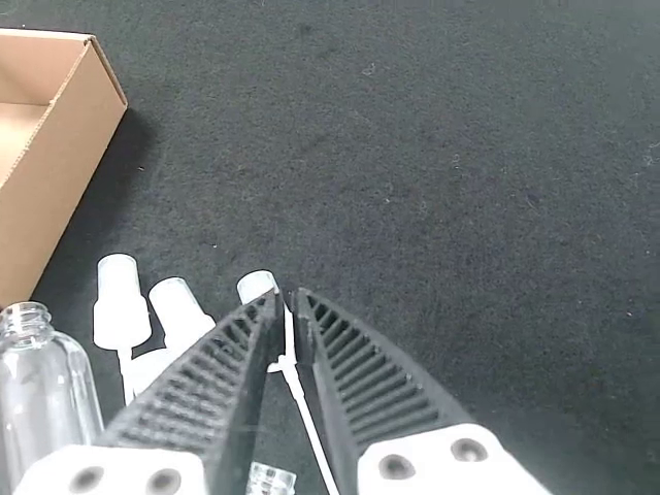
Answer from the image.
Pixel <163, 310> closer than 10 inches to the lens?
Yes
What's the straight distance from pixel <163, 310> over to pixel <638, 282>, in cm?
21.7 centimetres
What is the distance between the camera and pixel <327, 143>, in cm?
27.1 centimetres
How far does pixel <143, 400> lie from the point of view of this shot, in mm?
93 millimetres
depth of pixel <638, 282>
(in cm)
21.5 centimetres
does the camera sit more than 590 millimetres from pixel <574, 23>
No
